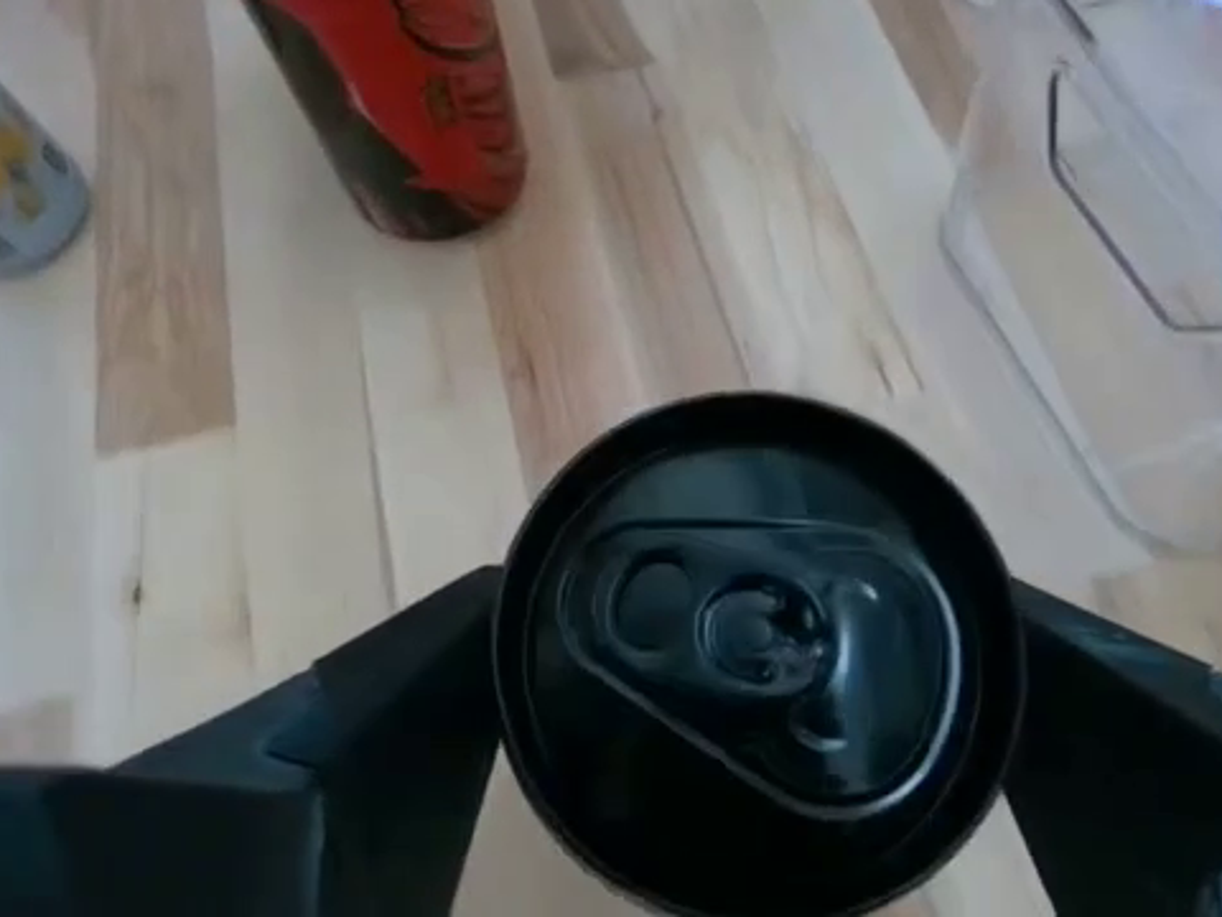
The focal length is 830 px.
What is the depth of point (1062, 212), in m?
0.291
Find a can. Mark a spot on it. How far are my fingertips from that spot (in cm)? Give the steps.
Where the fingertips would meet: pixel (740, 605), depth ≈ 10.9 cm
Can: pixel (393, 62), depth ≈ 21.8 cm
Ahead = object depth − fingertip depth = 21.8 − 10.9 = 10.9 cm
Right of the fingertips ≈ -8.1 cm
Down from the fingertips ≈ -12.5 cm
Distance = √(ahead² + right² + down²) = √(10.9² + (-8.1)² + (-12.5)²) = 18.5 cm
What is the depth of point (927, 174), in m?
0.300
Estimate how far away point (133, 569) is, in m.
0.251
